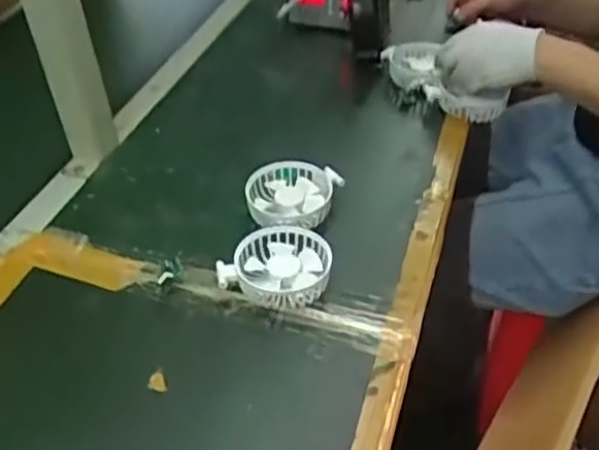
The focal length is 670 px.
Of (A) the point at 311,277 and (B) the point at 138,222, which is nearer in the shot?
(A) the point at 311,277

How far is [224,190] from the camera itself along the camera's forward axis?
2.400 ft

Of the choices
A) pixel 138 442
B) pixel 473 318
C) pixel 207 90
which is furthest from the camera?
pixel 473 318

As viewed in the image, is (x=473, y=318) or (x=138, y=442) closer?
(x=138, y=442)

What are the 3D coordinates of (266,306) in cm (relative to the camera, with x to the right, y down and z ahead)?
(-3.0, 7.3, 60.3)

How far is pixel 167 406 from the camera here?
54.0cm

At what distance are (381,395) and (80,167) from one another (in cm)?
43.7

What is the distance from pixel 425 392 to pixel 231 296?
2.131 ft

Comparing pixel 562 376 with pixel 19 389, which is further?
pixel 562 376

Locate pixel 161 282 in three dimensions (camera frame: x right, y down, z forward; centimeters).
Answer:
(-12.5, 5.2, 61.1)

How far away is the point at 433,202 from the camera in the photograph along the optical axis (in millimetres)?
714

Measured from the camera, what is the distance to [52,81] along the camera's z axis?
715 mm

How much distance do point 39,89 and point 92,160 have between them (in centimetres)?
9.3

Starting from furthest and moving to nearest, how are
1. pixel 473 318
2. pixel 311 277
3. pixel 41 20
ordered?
pixel 473 318 → pixel 41 20 → pixel 311 277

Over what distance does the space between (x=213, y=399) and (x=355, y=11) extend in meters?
0.528

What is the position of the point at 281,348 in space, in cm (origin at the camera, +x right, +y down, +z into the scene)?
(-1.5, 10.5, 57.2)

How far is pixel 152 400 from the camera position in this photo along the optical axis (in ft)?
1.787

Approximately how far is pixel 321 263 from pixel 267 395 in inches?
5.41

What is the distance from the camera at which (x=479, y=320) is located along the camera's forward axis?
1060 millimetres

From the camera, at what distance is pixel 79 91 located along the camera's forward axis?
2.385ft

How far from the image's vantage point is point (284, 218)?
0.670 m

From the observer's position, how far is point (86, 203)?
2.352 feet

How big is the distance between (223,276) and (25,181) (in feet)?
1.052
